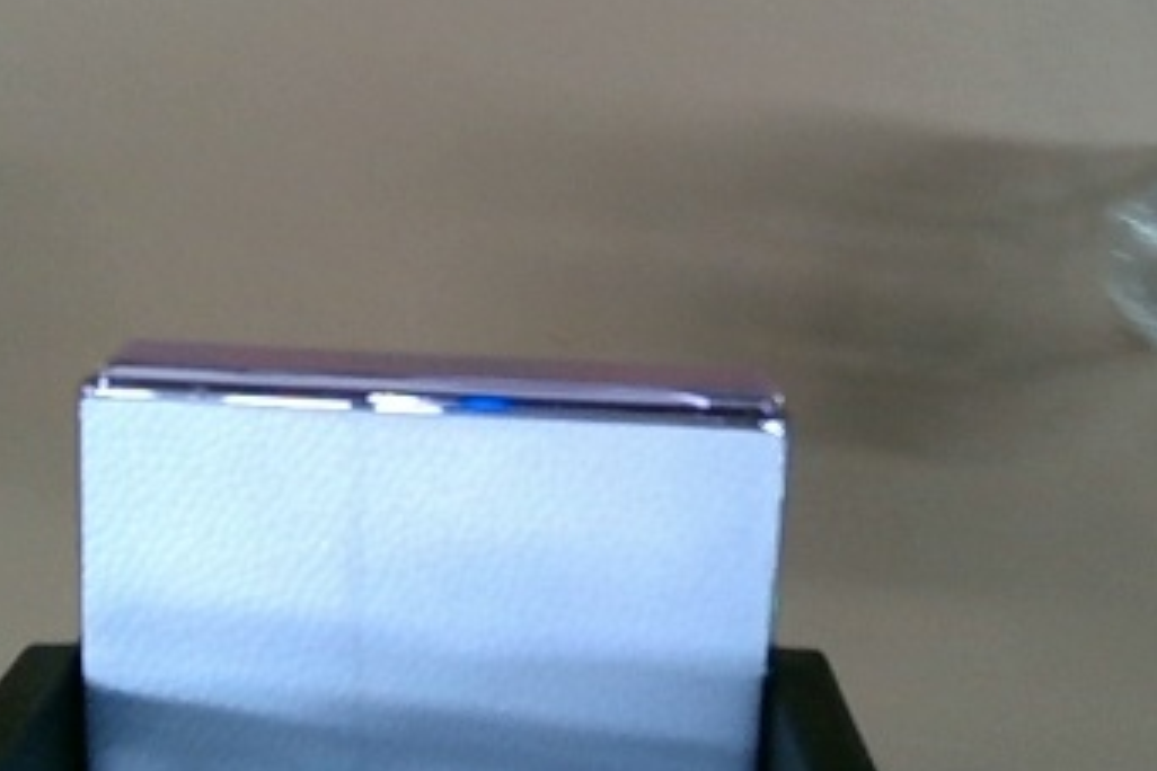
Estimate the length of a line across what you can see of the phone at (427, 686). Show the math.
True size ≈ 7.1 cm
Endpoints: (86, 686), (759, 686)
Size in pixels = 759 − 86 = 673 px
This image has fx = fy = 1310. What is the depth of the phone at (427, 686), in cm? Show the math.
Depth = focal length × true size / size in pixels = 1310 × 7.1 / 673 = 13.8 cm
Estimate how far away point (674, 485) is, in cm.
13.3
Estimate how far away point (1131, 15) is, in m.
0.380
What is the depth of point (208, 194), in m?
0.381
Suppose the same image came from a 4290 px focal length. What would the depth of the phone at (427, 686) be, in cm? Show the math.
Depth = focal length × true size / size in pixels = 4290 × 7.1 / 673 = 45.3 cm
